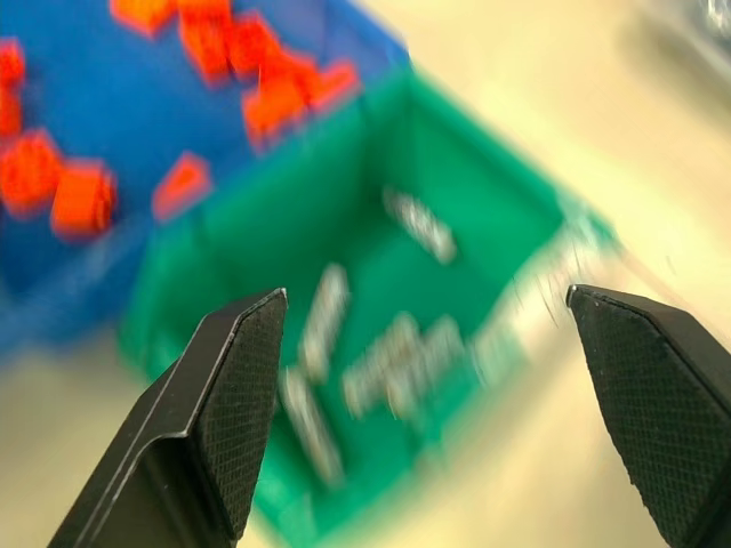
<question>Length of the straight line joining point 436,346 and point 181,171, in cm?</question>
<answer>Around 16.3cm, point to point.</answer>
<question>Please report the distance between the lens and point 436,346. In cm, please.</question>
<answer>It's about 21.4cm away.</answer>
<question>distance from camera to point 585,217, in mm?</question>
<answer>Close to 180mm.</answer>
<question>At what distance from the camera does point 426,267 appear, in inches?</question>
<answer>Roughly 9.2in from the viewpoint.</answer>
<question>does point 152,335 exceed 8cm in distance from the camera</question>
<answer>yes</answer>
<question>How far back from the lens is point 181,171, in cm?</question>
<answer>Roughly 24.3cm.</answer>
